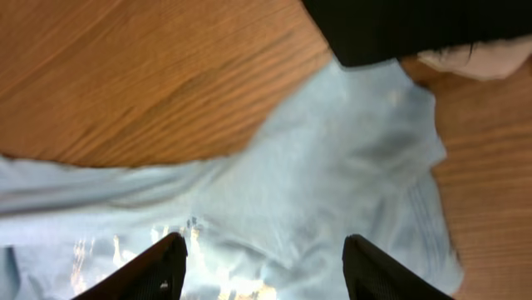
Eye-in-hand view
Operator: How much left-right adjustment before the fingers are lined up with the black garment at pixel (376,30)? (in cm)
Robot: right by 4.8cm
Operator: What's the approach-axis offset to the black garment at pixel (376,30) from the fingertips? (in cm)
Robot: 5.3cm
